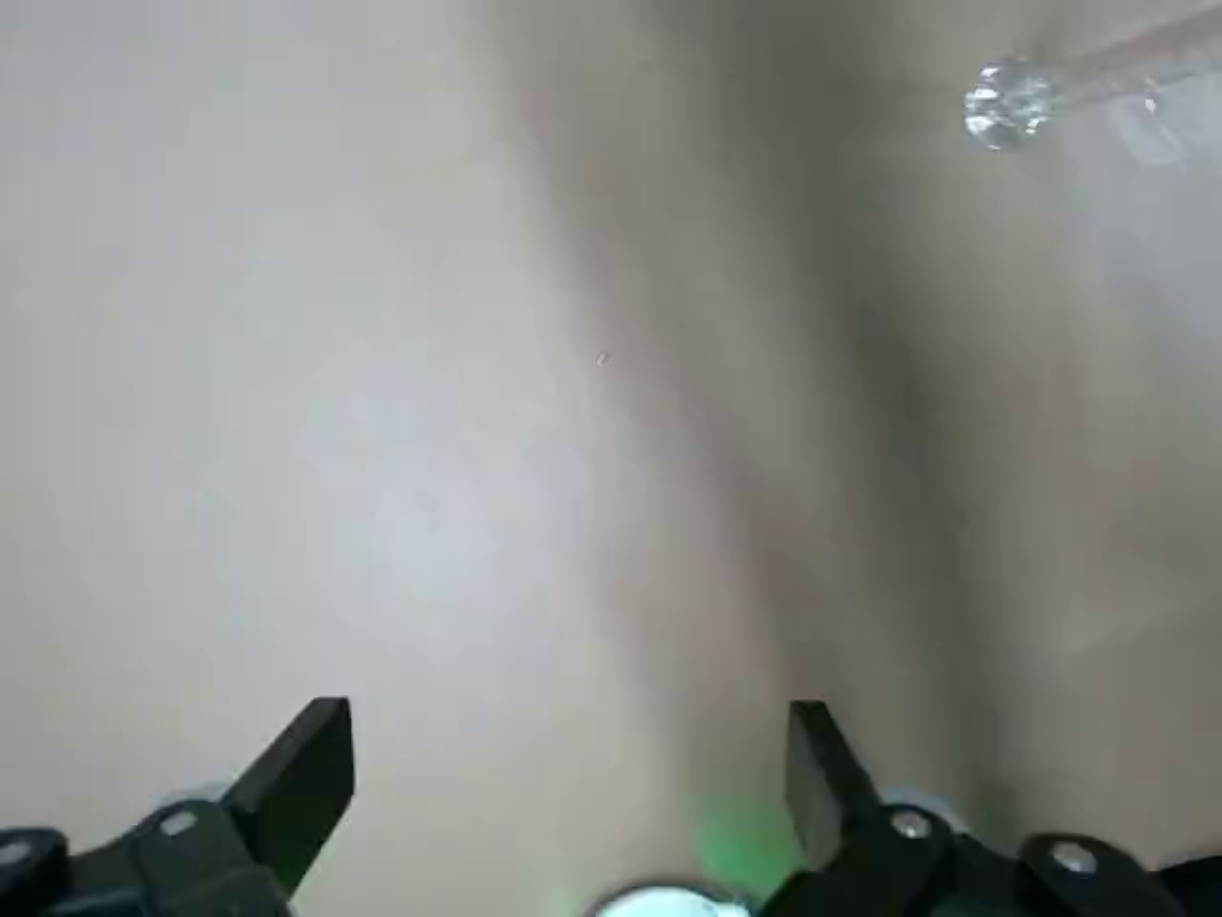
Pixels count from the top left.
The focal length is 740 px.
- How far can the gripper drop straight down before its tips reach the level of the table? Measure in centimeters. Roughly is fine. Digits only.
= 40
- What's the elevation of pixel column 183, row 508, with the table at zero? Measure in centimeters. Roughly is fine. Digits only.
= 0
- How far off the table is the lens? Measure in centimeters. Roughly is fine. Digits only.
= 53
